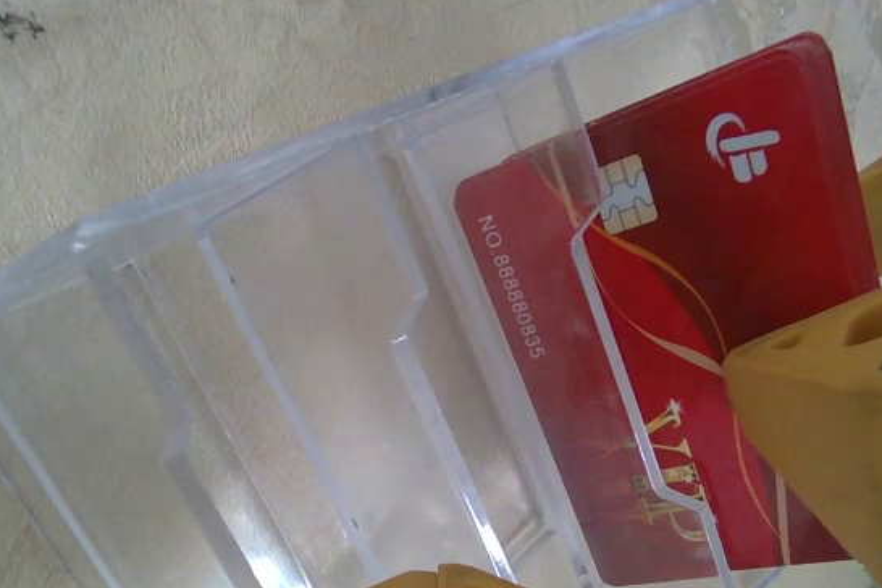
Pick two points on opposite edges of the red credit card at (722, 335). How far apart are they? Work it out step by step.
Actual span ≈ 5.8 cm
Edges: (536, 409), (877, 274)
Apparent span = √((877 − 536)² + (409 − 274)²) = 367 px
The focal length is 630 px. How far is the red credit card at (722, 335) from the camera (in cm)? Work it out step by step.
Depth = focal length × actual span ÷ apparent span = 630 × 5.8 ÷ 367 = 10.0 cm
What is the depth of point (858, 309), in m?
0.084
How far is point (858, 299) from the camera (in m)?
0.087
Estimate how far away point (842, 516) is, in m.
0.082
